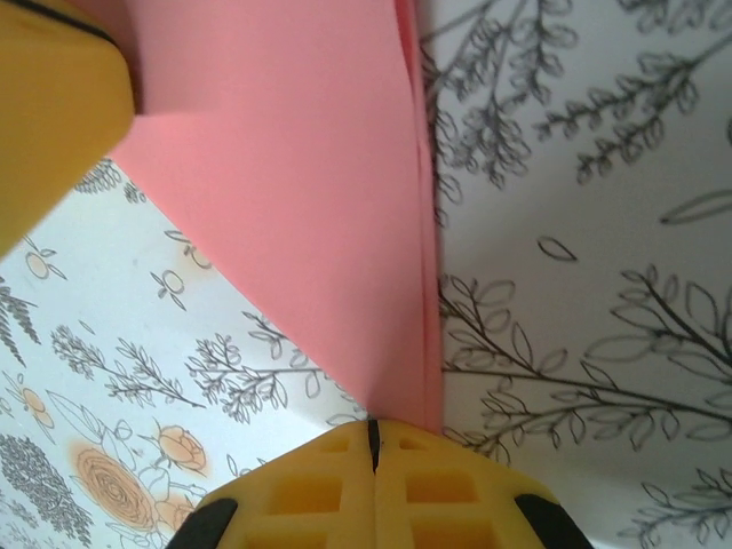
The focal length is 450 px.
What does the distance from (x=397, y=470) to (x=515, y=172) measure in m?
0.049

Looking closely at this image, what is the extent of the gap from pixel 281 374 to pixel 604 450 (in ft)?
0.210

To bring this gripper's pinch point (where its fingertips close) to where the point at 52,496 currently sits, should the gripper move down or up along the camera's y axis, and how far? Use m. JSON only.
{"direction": "down", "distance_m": 0.061}

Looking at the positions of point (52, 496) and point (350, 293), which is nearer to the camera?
point (350, 293)

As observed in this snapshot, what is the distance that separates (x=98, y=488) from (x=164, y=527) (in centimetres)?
3.2

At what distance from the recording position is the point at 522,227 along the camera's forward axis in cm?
6.5

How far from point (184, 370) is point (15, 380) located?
9.4 cm

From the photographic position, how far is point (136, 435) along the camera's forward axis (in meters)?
0.138

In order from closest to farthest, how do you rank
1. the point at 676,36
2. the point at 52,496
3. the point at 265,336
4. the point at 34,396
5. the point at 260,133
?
the point at 676,36 < the point at 260,133 < the point at 265,336 < the point at 34,396 < the point at 52,496

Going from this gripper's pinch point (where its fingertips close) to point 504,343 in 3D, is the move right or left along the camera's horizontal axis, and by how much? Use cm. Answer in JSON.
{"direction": "right", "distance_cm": 2.1}

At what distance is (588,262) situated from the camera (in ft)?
0.206

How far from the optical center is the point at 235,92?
0.244 feet

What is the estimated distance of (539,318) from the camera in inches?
2.73

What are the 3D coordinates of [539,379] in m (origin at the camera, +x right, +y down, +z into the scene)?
(0.028, 0.017, 0.073)

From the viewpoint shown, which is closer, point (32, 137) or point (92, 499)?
point (32, 137)

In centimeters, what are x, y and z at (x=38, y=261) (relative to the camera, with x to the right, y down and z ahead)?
(-9.1, -0.4, 12.2)

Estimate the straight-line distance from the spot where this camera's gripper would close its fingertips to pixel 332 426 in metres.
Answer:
0.011

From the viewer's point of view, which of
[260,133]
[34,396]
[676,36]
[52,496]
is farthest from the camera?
[52,496]

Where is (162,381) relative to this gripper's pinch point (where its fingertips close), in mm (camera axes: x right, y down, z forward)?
(-57, -7, 26)

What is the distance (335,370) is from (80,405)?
0.107 meters

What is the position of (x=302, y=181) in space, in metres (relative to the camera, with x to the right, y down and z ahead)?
(-0.011, -0.016, 0.076)

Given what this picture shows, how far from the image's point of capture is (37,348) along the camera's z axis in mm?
143

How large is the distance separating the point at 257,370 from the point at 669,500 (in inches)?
3.21

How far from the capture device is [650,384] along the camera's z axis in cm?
6.6

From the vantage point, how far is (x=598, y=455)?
0.245 ft

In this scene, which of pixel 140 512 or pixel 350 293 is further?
pixel 140 512

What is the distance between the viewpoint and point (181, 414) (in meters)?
0.122
